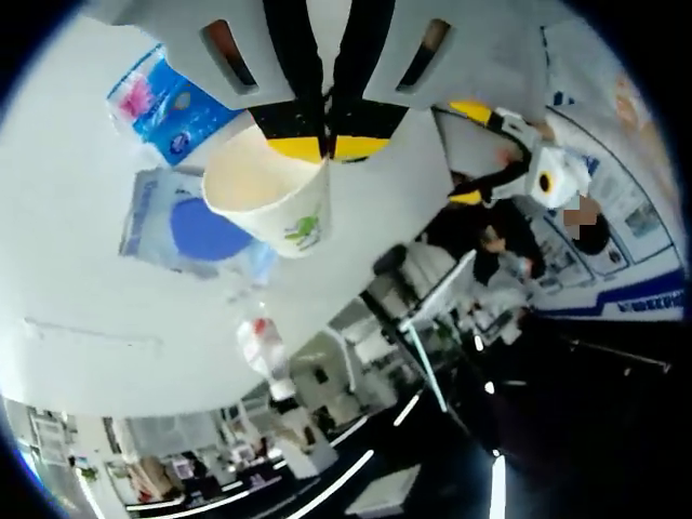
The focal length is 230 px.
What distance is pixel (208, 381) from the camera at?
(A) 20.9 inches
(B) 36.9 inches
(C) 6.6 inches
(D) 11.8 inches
(A)
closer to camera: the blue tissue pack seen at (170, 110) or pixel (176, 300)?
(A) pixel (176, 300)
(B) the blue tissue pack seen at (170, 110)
(B)
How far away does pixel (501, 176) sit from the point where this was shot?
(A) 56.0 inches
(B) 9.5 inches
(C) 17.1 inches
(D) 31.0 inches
(B)
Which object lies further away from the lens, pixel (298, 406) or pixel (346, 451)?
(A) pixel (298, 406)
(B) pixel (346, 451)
(B)
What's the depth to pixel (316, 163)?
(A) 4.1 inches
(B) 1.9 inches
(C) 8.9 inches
(A)
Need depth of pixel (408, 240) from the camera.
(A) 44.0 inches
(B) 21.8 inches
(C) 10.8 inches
(B)
